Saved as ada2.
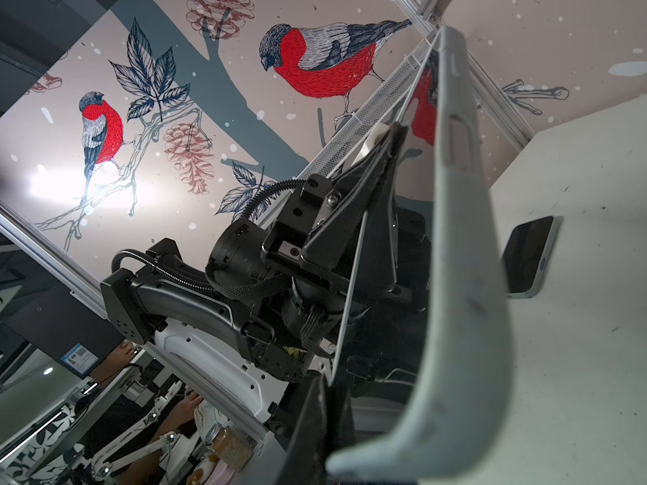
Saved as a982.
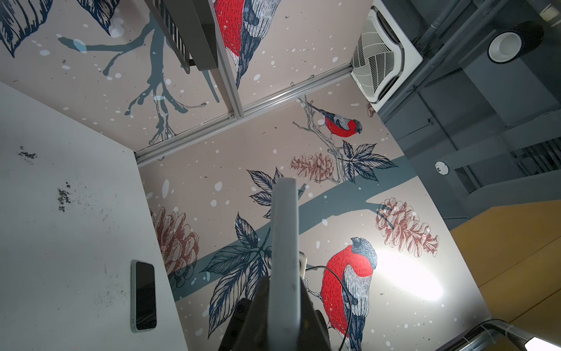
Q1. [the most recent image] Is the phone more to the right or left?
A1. left

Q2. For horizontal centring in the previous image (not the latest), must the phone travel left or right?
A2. left

